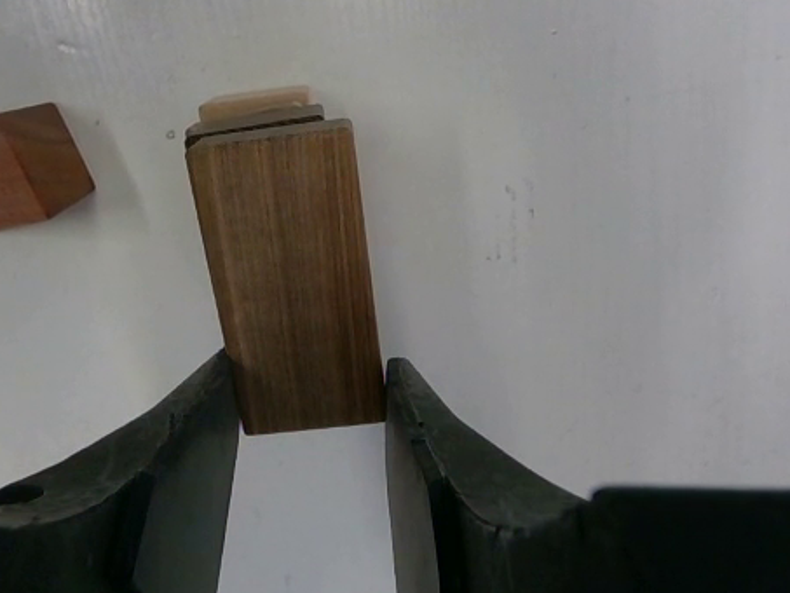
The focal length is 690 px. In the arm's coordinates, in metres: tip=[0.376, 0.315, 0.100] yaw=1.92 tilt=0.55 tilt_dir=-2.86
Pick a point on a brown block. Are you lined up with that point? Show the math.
Brown block: at (285, 262)
Spot straight below the gripper: (312, 369)
Error right in the image ~ -0.005 m
Error up in the image ~ 0.028 m
Image right, in the arm's axes = (cos(yaw), sin(yaw)) = (cos(1.92), sin(1.92)) = (-0.342, 0.940)
Image up, in the arm's axes = (-sin(yaw), cos(yaw)) = (-0.940, -0.342)
Move = error right * image right + error up * image up = -0.005 * (-0.342, 0.940) + 0.028 * (-0.940, -0.342) = (-0.025, -0.014) m
Goal = tip + move = (0.376, 0.315) + (-0.025, -0.014) = (0.351, 0.301) m
Distance to move = sqrt((-0.025)**2 + (-0.014)**2) = 0.029 m
Lined up (within 0.02 m)? 0.029 >= 0.02, so no
